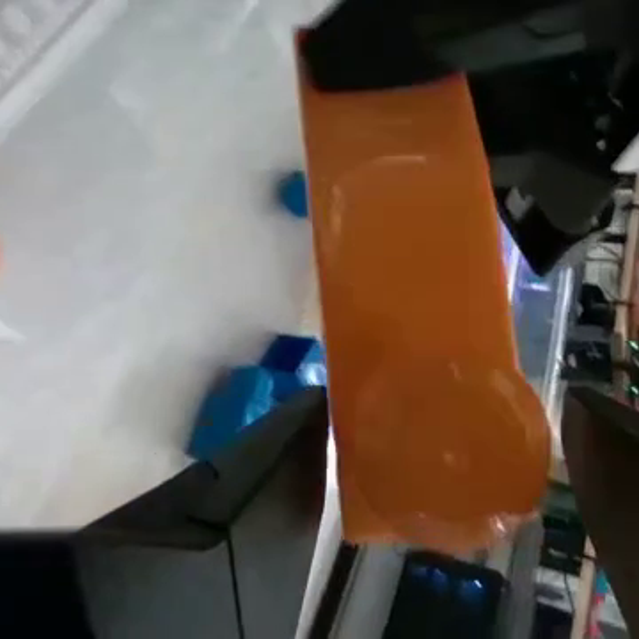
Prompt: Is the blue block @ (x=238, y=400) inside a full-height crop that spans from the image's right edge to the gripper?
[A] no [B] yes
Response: A

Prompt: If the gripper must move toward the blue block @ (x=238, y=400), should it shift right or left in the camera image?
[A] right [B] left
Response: B

